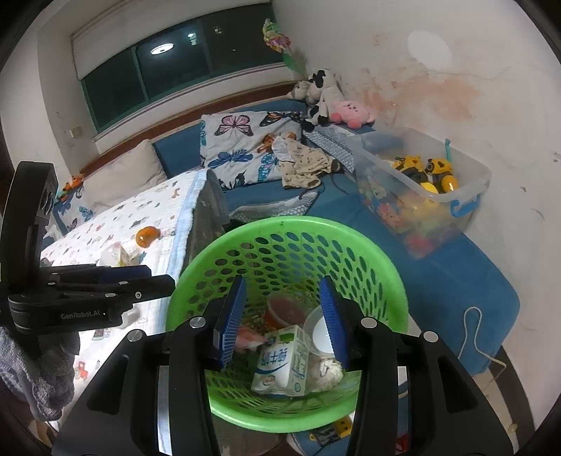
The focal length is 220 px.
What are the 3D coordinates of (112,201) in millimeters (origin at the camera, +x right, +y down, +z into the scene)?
(-1052, -155, 1024)

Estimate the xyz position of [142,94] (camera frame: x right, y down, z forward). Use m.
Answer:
(-1.350, -1.279, 1.475)

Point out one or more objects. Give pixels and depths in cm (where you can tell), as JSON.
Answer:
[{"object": "clear lid", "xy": [317, 332]}, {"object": "milk carton", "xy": [282, 361], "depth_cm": 25.1}]

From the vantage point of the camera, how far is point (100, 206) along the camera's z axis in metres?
1.015

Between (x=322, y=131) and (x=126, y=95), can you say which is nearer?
(x=322, y=131)

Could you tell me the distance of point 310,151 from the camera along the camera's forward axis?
1.014 metres

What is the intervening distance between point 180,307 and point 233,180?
938mm

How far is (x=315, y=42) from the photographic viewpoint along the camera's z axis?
102.6cm

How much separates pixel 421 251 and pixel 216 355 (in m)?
0.625

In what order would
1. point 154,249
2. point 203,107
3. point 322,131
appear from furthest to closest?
point 203,107
point 322,131
point 154,249

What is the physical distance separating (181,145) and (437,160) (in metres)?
1.301

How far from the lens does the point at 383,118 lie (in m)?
0.838

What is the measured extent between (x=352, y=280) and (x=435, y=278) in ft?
1.237

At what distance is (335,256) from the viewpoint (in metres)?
0.307

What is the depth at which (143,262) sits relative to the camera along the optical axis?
0.319 meters

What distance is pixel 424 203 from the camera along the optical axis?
456mm

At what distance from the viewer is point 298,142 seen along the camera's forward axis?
1.193m

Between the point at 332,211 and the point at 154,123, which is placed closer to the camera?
the point at 332,211
